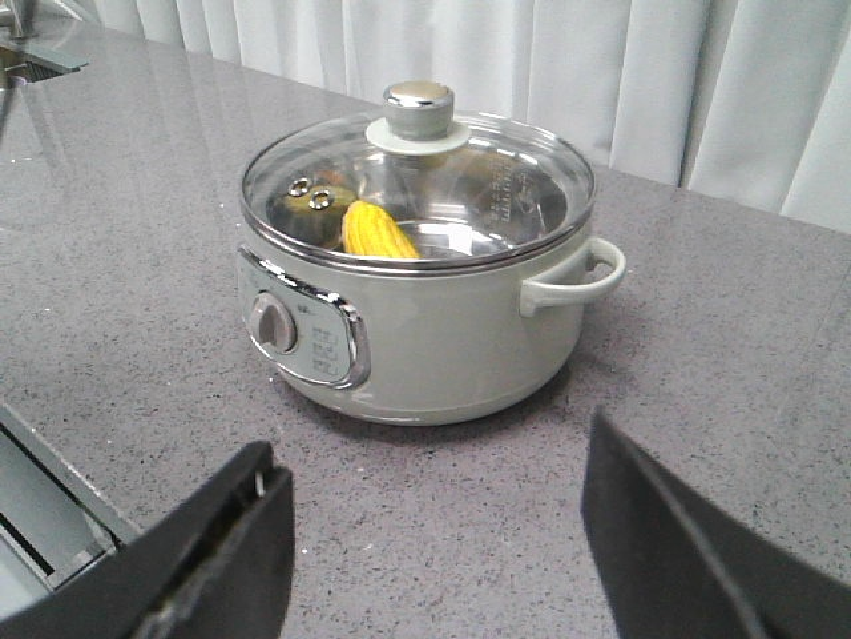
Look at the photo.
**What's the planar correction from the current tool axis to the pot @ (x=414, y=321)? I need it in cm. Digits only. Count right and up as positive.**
(-0.9, -6.7)

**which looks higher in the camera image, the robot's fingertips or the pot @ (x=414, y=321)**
The pot @ (x=414, y=321)

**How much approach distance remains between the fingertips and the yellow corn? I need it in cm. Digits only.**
36.2

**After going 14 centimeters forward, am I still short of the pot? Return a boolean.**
True

